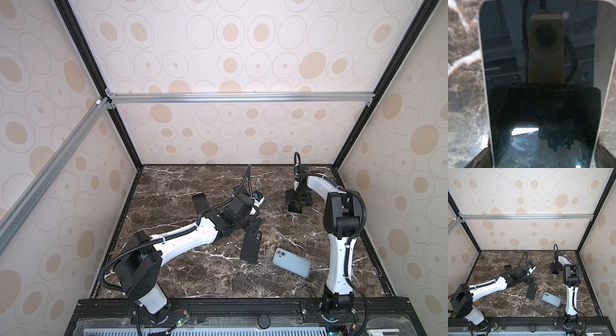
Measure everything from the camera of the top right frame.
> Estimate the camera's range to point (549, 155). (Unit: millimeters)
Around 91 millimeters.
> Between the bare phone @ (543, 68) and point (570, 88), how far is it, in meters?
Around 0.02 meters.
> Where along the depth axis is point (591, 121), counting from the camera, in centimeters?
Around 8 centimeters.
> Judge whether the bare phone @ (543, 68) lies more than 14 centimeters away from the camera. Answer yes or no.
No.
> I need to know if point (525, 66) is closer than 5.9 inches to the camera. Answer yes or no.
Yes.
